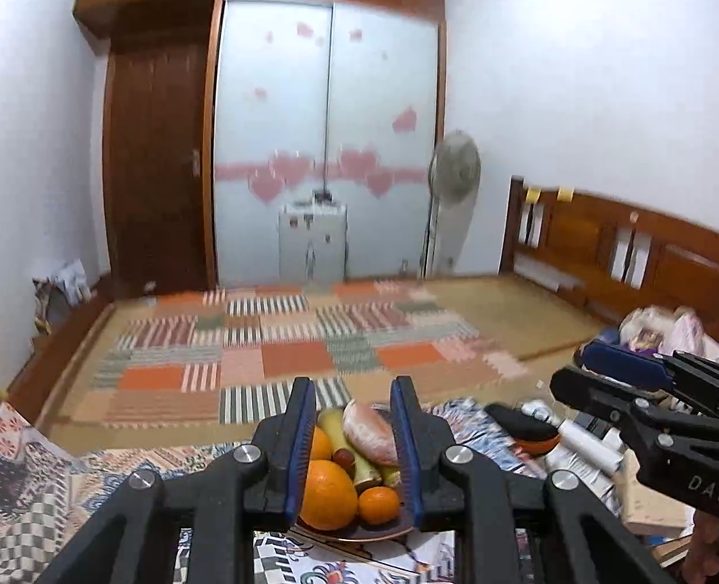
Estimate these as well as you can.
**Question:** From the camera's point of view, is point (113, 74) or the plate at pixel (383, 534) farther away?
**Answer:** Point (113, 74).

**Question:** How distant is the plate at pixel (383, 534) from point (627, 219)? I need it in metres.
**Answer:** 1.4 m.

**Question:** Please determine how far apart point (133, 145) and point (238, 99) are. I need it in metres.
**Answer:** 1.0 m.

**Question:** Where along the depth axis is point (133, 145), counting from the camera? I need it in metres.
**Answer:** 2.1 m.

